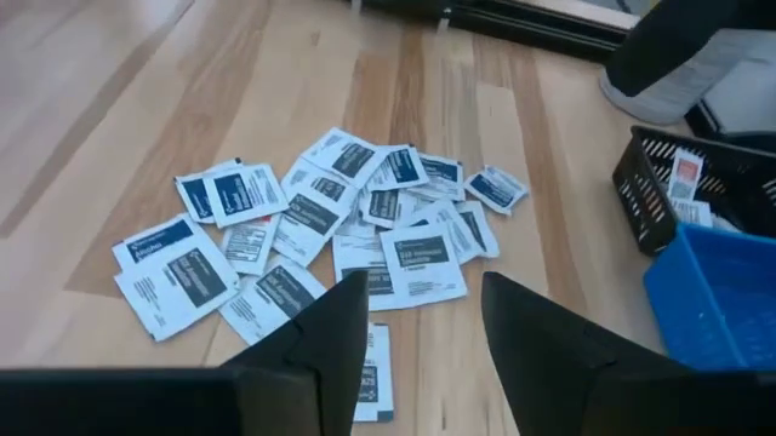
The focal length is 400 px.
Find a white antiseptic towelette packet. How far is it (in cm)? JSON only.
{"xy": [275, 294], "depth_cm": 24.6}
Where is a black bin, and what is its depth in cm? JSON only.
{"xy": [736, 185], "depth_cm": 38.0}
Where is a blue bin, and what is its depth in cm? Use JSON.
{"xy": [685, 282], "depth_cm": 26.4}
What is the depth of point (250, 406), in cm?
3.7
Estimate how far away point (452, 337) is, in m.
0.255
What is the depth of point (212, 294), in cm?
23.7
